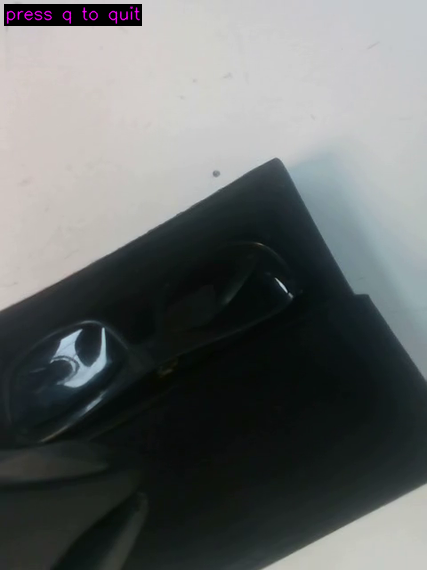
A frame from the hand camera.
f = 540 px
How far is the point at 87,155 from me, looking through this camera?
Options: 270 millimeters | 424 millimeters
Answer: 270 millimeters
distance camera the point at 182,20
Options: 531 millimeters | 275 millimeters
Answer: 275 millimeters
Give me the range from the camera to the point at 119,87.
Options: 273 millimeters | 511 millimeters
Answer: 273 millimeters
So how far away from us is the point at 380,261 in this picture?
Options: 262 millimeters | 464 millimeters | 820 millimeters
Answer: 262 millimeters
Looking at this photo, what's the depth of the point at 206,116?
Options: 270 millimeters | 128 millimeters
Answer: 270 millimeters
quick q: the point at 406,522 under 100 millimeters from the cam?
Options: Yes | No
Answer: No
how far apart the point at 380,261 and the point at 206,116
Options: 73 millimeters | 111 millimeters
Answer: 111 millimeters
